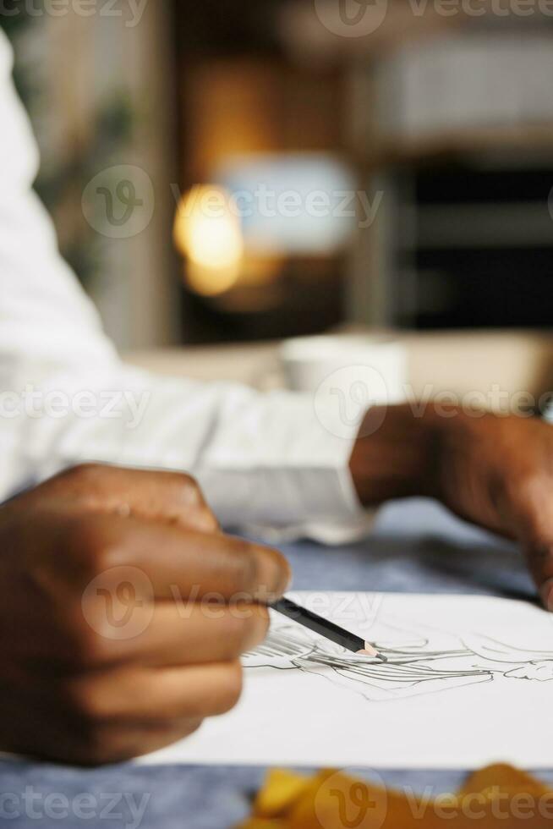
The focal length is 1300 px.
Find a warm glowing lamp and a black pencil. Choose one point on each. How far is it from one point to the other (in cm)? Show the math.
Warm glowing lamp: pixel (210, 239), depth ≈ 257.8 cm
Black pencil: pixel (325, 628), depth ≈ 42.7 cm
Difference across the image ≈ 44.2 cm
Depth difference = 257.8 − 42.7 = 215.1 cm
Total distance = √(difference across the image² + depth difference²) = √(44.2² + 215.1²) = 219.6 cm
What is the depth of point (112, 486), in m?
0.402
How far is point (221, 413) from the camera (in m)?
0.555
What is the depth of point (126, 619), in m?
0.376
